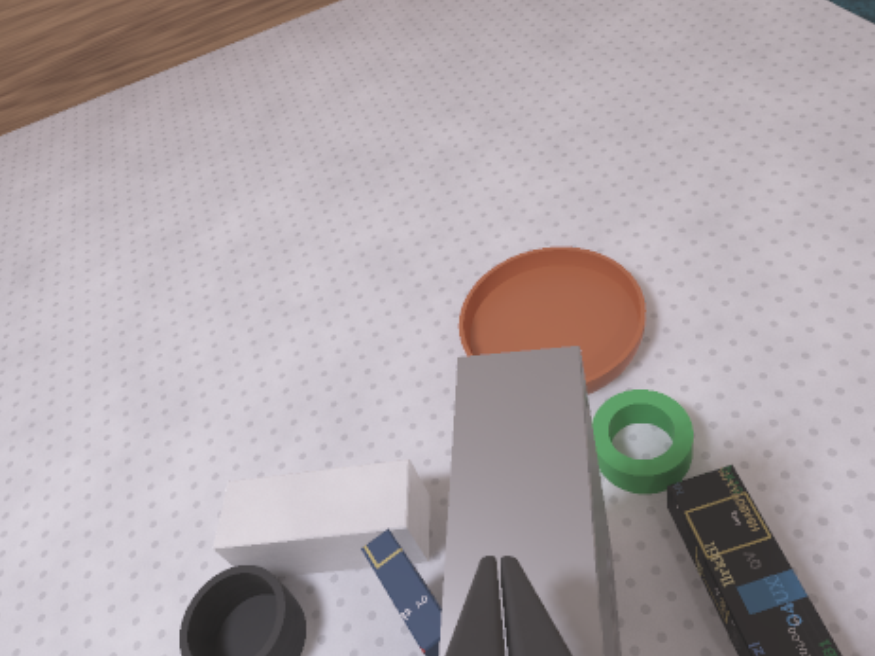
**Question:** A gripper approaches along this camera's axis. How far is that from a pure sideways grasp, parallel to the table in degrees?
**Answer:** 48 degrees

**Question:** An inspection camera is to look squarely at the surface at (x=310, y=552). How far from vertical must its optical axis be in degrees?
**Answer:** 90 degrees

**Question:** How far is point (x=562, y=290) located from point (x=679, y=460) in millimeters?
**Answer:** 140 millimetres

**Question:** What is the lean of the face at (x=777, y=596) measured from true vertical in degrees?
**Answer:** 90 degrees

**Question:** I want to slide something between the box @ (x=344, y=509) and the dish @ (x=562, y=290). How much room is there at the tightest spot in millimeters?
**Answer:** 70 millimetres

